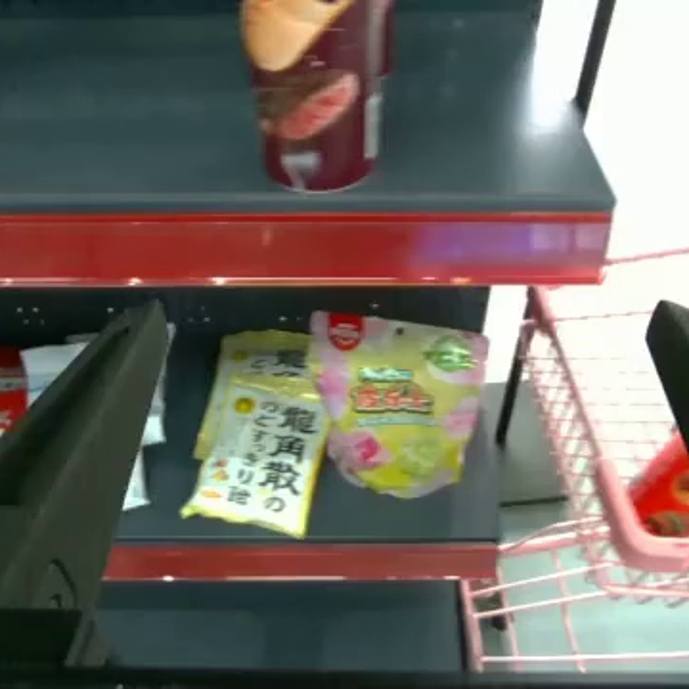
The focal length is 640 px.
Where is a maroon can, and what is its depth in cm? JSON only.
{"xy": [316, 87], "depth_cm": 30.0}
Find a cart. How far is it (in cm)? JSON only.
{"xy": [642, 544], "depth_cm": 42.4}
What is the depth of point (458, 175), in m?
0.353
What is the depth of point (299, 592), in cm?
100.7
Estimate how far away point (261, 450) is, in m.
0.696
